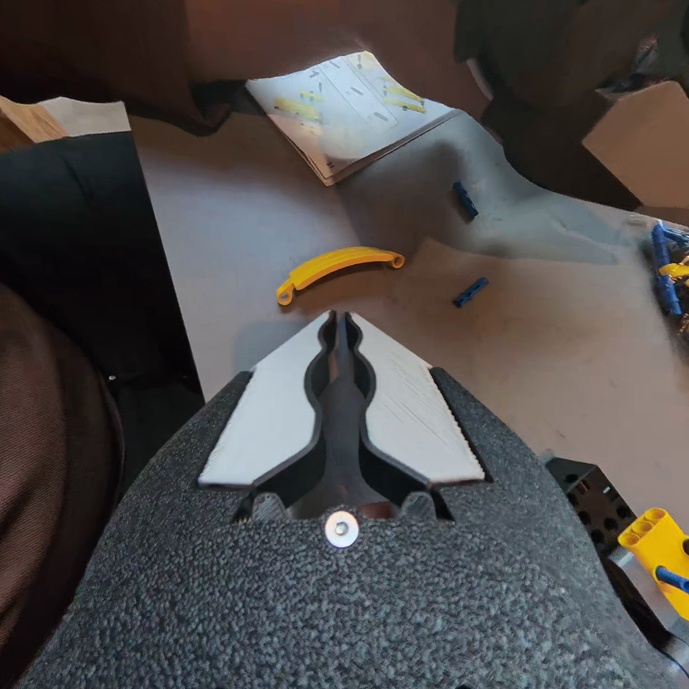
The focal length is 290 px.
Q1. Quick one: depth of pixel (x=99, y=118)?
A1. roughly 0.968 m

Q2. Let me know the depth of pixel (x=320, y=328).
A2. roughly 0.119 m

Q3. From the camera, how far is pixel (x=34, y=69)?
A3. roughly 0.141 m

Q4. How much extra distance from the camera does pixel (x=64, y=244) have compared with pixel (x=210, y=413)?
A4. roughly 0.173 m

